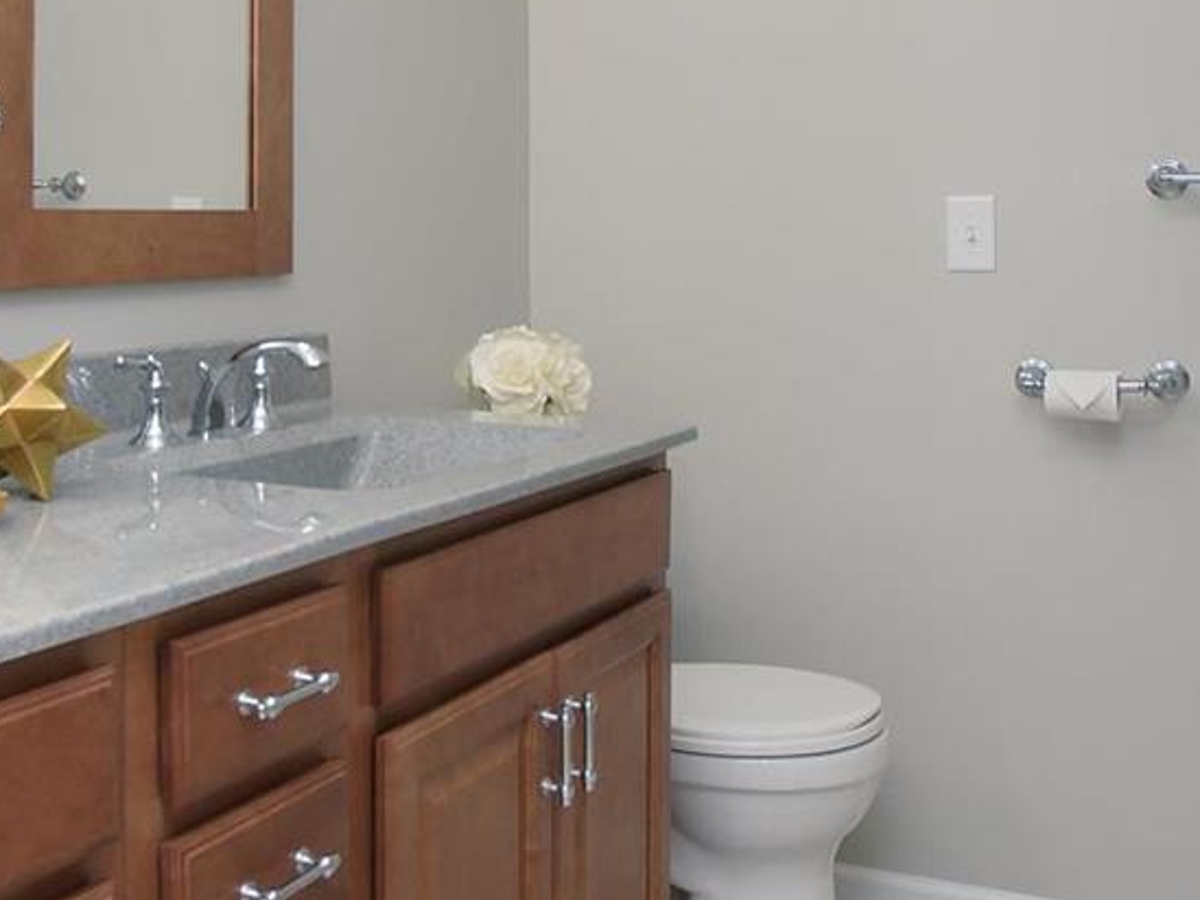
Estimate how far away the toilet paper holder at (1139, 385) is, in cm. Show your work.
Edge pixels: (1011, 379), (1191, 382)
Real span ~ 27.6 cm
Span in the image = sqrt((1191 - 1011)**2 + (382 - 379)**2) = 180 px
Focal length ~ 1550 px
Depth = focal length * real span / span in the image = 1550 * 27.6 / 180 = 237.7 cm
